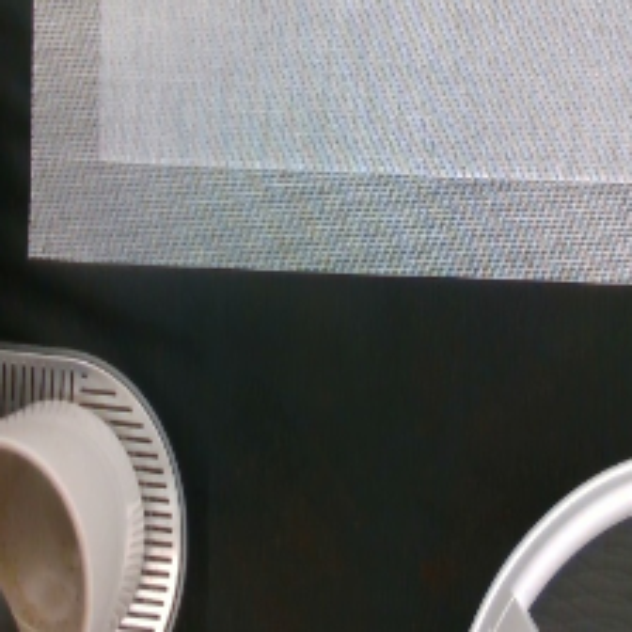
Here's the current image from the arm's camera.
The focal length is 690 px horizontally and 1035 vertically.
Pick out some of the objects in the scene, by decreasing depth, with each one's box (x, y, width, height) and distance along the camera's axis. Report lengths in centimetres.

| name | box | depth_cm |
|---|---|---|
| gray woven placemat | [31, 0, 601, 282] | 43.2 |
| white round rim object | [471, 463, 161, 169] | 41.5 |
| metal slotted drip tray | [0, 344, 186, 288] | 40.8 |
| white round rim object | [0, 401, 144, 231] | 35.5 |
| white cup | [0, 403, 144, 229] | 31.9 |

